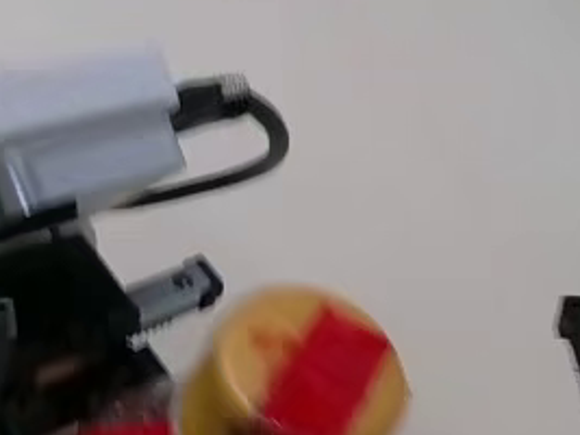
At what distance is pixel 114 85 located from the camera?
6.28 inches

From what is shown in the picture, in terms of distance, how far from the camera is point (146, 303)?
23.4cm

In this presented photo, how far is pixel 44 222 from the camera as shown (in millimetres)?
157

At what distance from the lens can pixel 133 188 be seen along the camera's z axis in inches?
6.41

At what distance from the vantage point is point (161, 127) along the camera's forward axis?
0.551 feet

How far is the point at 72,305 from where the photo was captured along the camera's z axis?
210mm

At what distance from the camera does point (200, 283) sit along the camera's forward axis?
247mm

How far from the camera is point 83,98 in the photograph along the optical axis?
15.5 centimetres
